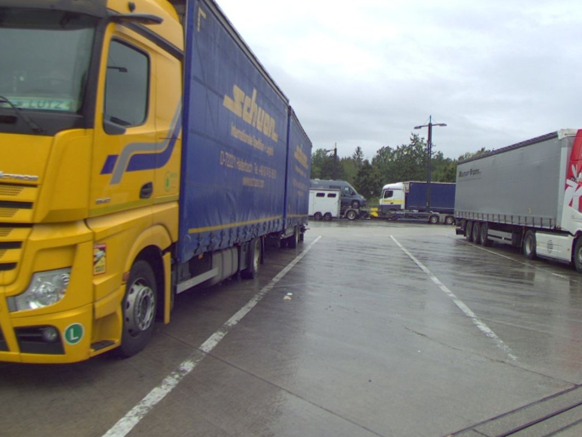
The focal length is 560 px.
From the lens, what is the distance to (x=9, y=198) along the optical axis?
4286 millimetres

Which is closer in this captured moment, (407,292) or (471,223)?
(407,292)

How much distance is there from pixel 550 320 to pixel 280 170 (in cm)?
689

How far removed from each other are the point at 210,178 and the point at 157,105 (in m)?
1.85

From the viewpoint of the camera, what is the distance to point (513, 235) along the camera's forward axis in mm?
20916

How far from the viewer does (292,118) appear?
15190 mm

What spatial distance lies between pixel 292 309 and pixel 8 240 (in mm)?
4592

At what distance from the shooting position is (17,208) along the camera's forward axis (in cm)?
432

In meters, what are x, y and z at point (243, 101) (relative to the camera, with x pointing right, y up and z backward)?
(-0.76, 1.81, -9.03)

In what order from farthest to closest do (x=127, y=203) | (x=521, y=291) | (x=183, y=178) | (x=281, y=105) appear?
(x=281, y=105) → (x=521, y=291) → (x=183, y=178) → (x=127, y=203)

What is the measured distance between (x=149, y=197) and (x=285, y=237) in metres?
10.7

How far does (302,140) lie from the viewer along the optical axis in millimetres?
18487

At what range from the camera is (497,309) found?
8.85 meters

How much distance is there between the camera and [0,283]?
171 inches

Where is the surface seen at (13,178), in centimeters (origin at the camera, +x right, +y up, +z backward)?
(-212, 29, -429)

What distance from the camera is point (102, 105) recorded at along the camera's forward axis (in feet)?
16.5

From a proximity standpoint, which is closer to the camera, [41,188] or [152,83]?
[41,188]

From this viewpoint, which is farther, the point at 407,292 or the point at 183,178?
the point at 407,292

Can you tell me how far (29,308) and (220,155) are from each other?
12.6 ft

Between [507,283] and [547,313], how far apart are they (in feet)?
11.1

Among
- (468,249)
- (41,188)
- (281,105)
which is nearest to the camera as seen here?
(41,188)

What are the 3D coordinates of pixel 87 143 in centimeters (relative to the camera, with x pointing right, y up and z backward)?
(-159, 56, -438)

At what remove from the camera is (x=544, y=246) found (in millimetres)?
17869
